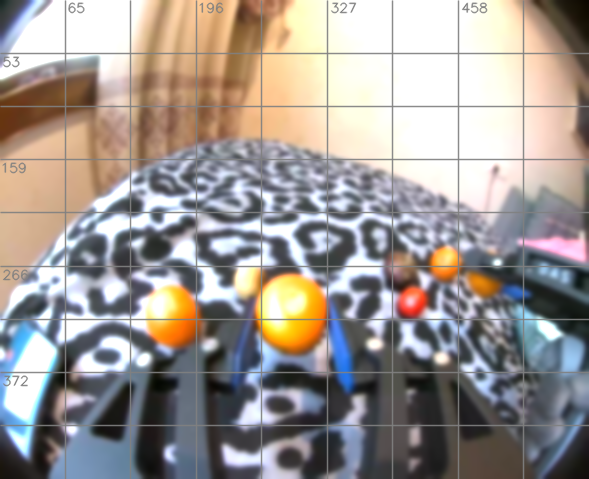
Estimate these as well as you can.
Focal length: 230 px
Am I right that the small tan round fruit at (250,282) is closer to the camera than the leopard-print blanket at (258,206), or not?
yes
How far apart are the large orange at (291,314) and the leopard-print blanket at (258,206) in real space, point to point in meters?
0.18 m
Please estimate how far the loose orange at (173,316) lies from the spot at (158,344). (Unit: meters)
0.03 m
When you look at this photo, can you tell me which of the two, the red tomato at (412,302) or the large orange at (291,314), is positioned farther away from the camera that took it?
the red tomato
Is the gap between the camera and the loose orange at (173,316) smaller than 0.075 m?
no
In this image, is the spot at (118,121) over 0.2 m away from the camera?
yes
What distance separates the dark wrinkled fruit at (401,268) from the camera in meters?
0.20 m
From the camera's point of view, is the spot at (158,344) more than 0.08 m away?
yes
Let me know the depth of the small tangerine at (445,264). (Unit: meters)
0.21 m
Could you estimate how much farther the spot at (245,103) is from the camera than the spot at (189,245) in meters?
0.87 m
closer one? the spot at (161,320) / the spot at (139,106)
the spot at (161,320)
